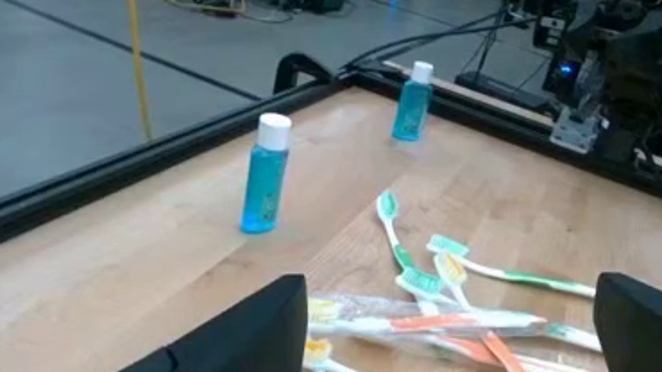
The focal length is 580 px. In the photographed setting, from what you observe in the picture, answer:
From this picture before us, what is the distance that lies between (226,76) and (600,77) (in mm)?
2822

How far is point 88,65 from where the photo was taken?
303.3 centimetres

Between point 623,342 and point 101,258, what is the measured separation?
1.195ft

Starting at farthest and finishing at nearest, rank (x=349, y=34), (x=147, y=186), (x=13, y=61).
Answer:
(x=349, y=34) → (x=13, y=61) → (x=147, y=186)

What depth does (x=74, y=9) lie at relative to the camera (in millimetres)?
3792

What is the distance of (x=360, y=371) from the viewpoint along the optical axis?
0.340 m

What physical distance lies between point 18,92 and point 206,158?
241.7 centimetres

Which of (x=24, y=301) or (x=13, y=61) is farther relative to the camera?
(x=13, y=61)

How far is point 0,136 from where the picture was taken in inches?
88.75

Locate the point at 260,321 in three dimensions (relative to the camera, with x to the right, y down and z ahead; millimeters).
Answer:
(-10, 20, 85)

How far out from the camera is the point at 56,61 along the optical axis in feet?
9.847

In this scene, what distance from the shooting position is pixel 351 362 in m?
0.345

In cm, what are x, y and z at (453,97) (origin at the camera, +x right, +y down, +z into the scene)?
(17.7, -12.7, 82.0)

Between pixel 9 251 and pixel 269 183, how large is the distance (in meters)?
0.169

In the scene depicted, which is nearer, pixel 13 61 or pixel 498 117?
pixel 498 117

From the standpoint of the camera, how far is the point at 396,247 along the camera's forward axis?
1.524 ft

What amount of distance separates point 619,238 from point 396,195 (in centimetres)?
23.6

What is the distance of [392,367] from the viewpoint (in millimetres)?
347

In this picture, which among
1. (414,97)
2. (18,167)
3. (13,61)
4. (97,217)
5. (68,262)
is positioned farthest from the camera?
(13,61)

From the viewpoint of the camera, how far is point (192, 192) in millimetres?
490

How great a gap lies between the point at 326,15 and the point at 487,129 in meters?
4.631

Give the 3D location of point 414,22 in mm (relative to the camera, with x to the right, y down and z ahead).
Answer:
(726, -1410, 4954)

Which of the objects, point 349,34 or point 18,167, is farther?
point 349,34
